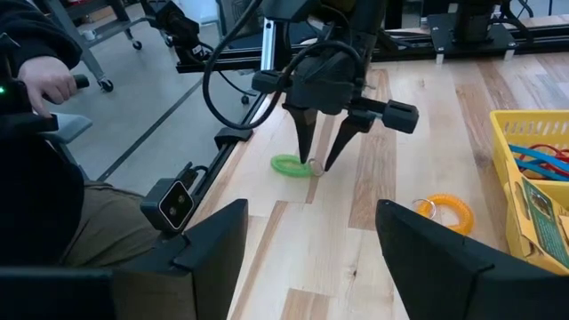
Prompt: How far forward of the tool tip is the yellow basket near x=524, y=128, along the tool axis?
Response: Looking down the gripper's axis, the fingertips are behind the yellow basket near x=524, y=128 by 20.6 cm.

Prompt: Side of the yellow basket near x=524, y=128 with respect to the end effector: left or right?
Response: With the gripper as reference, the yellow basket near x=524, y=128 sits to the right.

